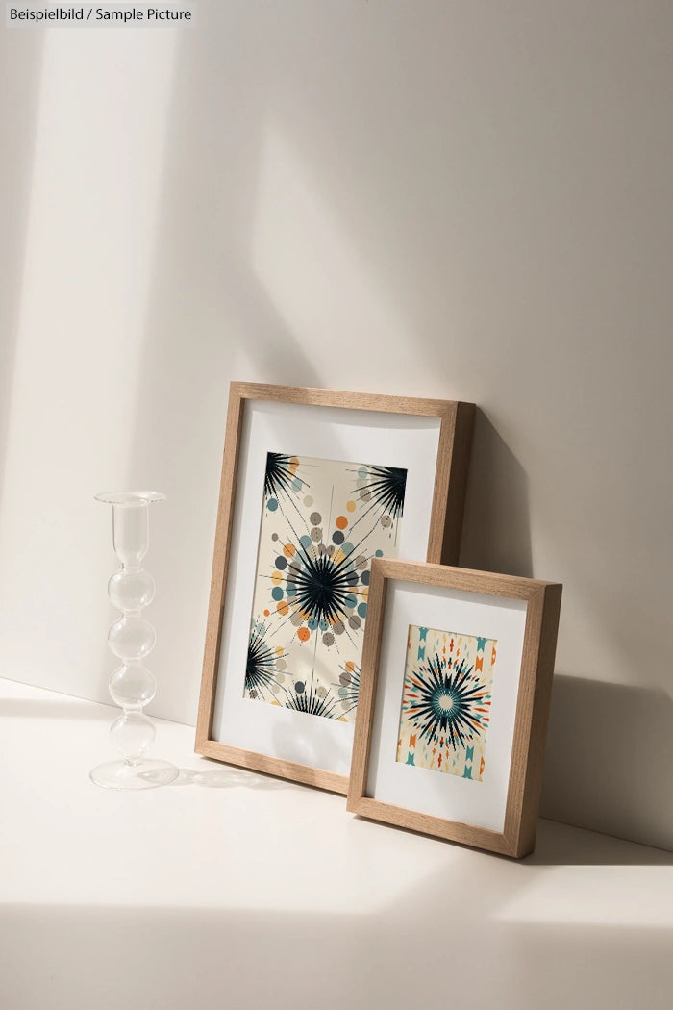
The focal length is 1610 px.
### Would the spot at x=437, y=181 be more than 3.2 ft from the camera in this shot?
Yes

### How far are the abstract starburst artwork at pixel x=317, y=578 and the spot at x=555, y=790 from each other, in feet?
They're about 0.9 ft apart.

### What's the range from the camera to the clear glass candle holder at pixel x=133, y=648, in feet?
Close to 4.5 ft.

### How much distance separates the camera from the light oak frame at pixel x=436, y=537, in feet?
Looks like 4.3 ft.

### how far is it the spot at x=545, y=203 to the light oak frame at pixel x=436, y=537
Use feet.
The distance is about 0.9 ft.

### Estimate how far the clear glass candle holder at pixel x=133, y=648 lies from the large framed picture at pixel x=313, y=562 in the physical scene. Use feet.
Just about 0.6 ft.

